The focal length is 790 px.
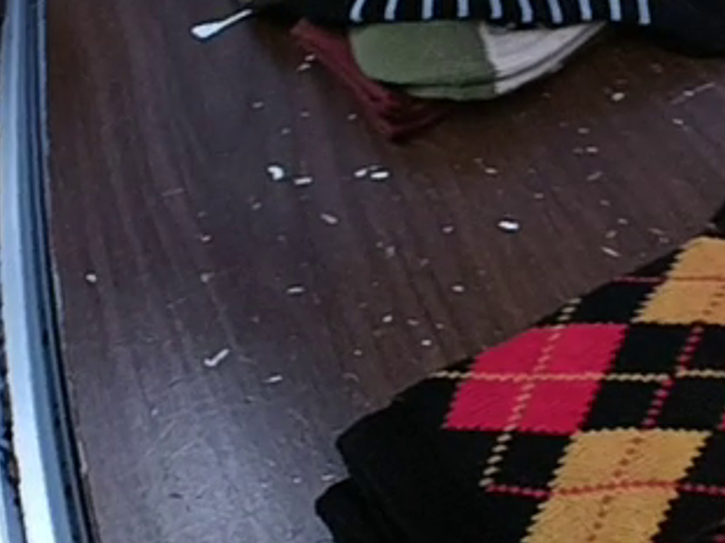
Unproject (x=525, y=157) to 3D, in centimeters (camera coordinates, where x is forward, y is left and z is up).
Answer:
(26.5, -5.6, 3.9)

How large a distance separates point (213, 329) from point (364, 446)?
74 mm

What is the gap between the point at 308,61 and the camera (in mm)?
316

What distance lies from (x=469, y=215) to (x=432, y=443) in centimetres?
8.3

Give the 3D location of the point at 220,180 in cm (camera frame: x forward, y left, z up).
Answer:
(28.9, 5.3, 3.3)

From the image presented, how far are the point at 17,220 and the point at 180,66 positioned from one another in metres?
0.097

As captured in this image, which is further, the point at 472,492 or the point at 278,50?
the point at 278,50

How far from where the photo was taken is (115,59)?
1.143ft

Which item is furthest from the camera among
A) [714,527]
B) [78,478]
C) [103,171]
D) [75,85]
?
[75,85]

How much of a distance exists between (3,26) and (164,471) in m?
0.285

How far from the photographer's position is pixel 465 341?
0.232m

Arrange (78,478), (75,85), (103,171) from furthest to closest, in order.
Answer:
(75,85)
(103,171)
(78,478)

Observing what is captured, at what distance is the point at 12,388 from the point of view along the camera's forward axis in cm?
25.7

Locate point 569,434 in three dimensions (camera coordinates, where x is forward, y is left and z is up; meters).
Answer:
(0.199, -0.053, -0.043)

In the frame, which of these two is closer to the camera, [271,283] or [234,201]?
[271,283]

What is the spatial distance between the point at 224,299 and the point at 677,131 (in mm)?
164

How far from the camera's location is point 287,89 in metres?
0.309

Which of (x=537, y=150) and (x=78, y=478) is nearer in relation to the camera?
(x=78, y=478)

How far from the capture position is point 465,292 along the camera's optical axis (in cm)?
24.1

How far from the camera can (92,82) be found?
0.343m

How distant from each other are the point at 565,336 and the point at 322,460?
0.076 m

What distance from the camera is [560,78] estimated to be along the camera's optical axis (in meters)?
0.282

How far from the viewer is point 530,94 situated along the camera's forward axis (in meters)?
0.280
